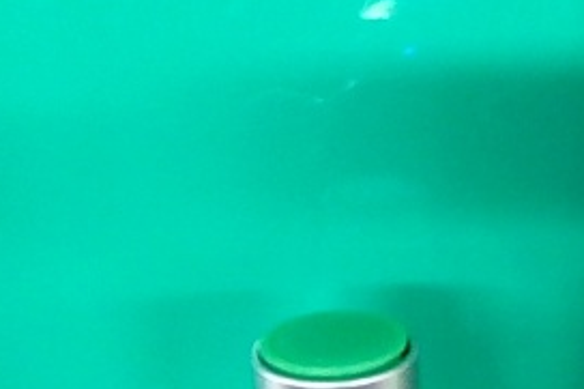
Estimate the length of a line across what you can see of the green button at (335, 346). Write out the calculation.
True size ≈ 2.5 cm
Endpoints: (260, 346), (406, 346)
Size in pixels = 406 − 260 = 146 px
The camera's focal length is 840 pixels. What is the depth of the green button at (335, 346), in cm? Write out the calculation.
Distance from the camera = focal length × true size / size in pixels = 840 × 2.5 / 146 = 14.4 cm
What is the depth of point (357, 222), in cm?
17.6
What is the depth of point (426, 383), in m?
0.19
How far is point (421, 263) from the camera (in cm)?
17.8
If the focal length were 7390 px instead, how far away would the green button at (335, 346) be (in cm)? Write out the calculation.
Distance from the camera = focal length × true size / size in pixels = 7390 × 2.5 / 146 = 126.5 cm
